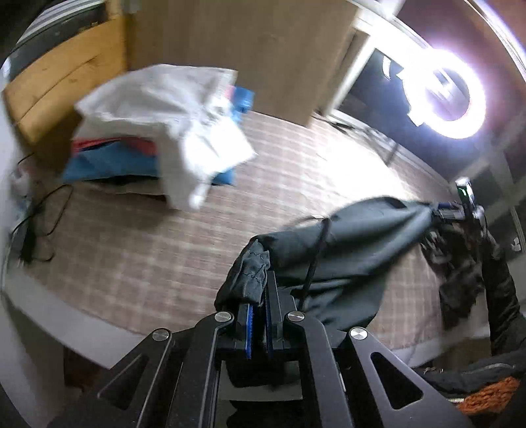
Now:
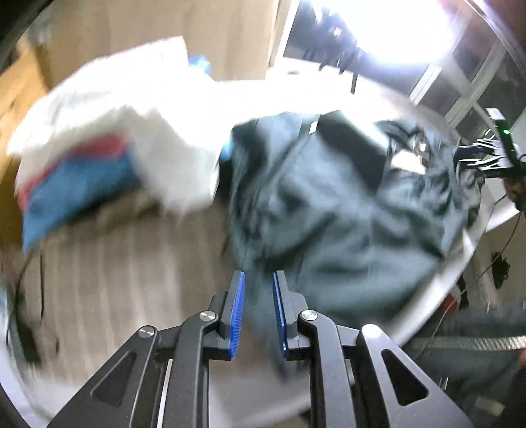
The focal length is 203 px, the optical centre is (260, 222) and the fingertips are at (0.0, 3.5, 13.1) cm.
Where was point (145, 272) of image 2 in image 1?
[140, 236]
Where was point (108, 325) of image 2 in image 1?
[96, 261]
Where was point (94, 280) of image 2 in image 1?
[101, 226]
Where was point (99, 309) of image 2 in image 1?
[94, 247]
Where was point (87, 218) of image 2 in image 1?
[117, 183]
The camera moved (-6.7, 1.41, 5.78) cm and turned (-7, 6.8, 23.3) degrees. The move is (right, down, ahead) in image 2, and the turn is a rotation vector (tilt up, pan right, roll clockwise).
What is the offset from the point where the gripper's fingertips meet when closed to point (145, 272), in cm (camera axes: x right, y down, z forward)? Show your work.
In image 1: (140, 236)
Lens distortion: too large to triangulate
Depth by eye ≈ 18.2 cm
Right of the camera ≈ -12.0 cm
Down from the camera ≈ 5.2 cm
From the fingertips = (right, down, depth) - fingertips = (-12.0, 5.2, 18.2) - (0.0, 3.5, 13.1) = (-12.0, 1.7, 5.1) cm
Between the fingers? no
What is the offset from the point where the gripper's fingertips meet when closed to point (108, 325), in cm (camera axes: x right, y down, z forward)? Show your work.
In image 1: (96, 261)
Lens distortion: too large to triangulate
Depth by eye ≈ 14.8 cm
Right of the camera ≈ -16.0 cm
Down from the camera ≈ 10.8 cm
From the fingertips = (right, down, depth) - fingertips = (-16.0, 10.8, 14.8) - (0.0, 3.5, 13.1) = (-16.0, 7.3, 1.7) cm
Between the fingers? no
